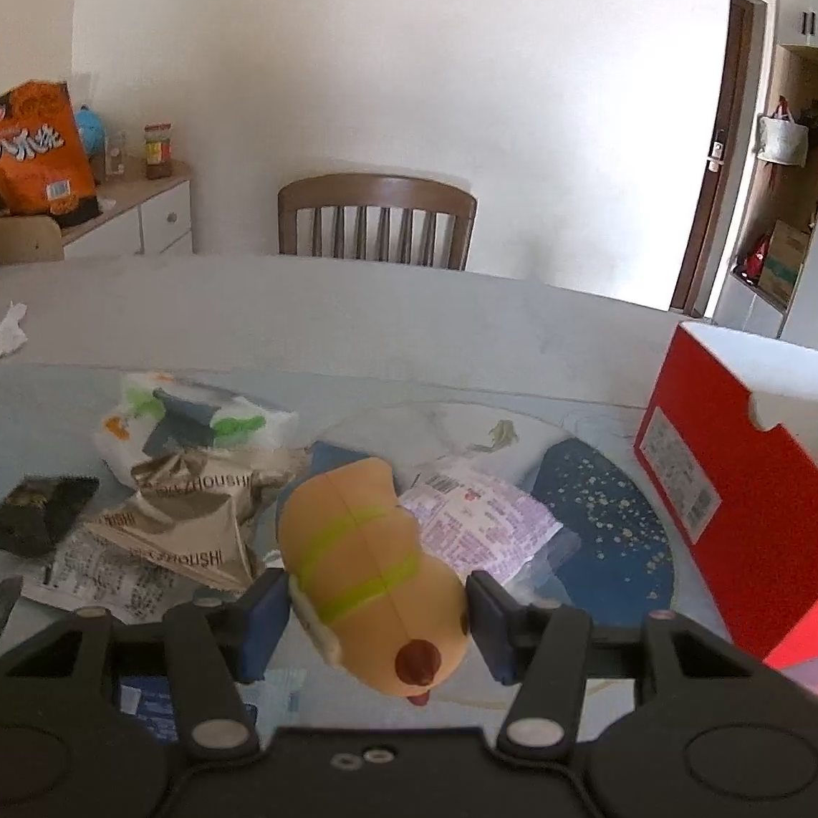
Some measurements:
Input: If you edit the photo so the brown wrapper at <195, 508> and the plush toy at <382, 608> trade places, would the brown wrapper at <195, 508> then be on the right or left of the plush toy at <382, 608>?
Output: Right
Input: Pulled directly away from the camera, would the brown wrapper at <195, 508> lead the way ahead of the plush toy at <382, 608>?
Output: Yes
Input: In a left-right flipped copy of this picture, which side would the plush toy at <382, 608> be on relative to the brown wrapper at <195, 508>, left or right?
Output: Left
